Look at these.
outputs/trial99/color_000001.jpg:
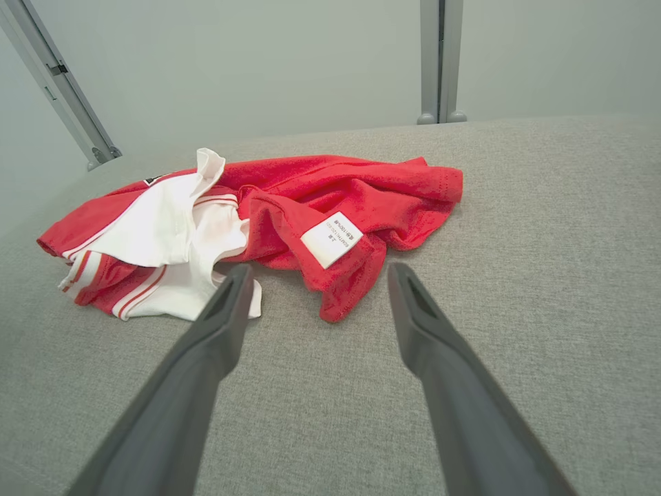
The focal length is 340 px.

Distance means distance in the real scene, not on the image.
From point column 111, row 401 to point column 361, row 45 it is 77.9 centimetres.
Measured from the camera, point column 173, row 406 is 6.0 centimetres away.
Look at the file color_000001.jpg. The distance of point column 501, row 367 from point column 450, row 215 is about 13.6 centimetres.
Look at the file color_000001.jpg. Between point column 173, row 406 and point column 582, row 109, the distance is 90.8 centimetres.
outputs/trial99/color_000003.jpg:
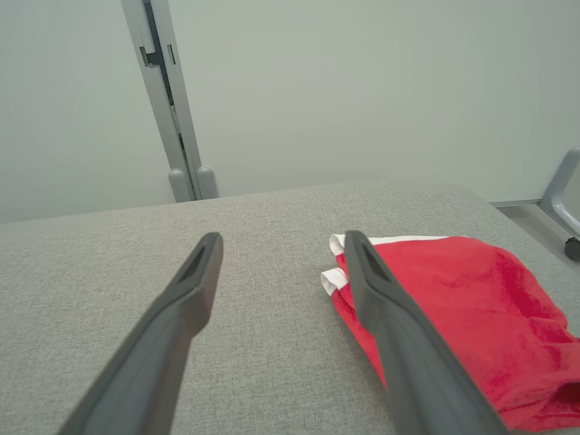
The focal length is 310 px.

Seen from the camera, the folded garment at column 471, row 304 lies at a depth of 23.1 centimetres.
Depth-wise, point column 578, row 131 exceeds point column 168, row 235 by 50.0 centimetres.
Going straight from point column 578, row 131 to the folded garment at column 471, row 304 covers 94.2 centimetres.
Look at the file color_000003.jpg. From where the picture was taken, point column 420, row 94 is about 72.2 centimetres away.
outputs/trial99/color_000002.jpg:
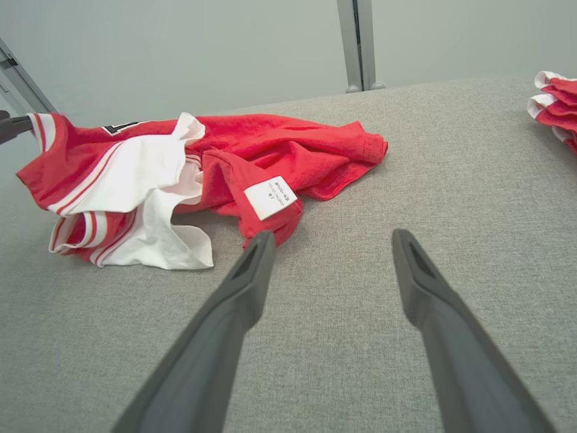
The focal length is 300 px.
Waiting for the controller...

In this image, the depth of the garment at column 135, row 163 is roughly 29.2 centimetres.
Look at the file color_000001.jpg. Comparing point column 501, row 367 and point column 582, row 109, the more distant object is point column 582, row 109.
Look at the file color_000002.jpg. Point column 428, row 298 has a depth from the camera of 7.7 centimetres.
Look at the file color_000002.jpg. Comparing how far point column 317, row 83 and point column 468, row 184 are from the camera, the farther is point column 317, row 83.
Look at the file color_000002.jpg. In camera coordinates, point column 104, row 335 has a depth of 25.4 centimetres.
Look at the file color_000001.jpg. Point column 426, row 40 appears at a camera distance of 70.2 centimetres.
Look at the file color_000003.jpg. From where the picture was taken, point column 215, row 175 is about 76.2 centimetres away.
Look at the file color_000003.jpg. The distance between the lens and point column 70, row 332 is 24.5 centimetres.
